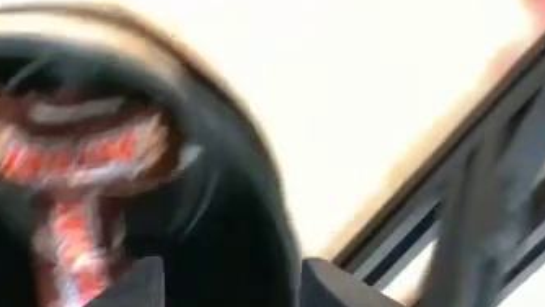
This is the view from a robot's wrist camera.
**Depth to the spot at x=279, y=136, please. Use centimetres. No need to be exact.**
Close to 25cm.

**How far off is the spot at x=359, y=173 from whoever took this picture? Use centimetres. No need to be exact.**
Looks like 27cm.

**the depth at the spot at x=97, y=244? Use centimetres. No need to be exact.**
About 21cm.

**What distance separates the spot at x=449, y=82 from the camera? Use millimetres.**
Around 256mm.

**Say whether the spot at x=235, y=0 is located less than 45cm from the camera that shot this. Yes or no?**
Yes

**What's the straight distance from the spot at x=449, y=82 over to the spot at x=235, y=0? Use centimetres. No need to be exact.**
Just about 10cm.

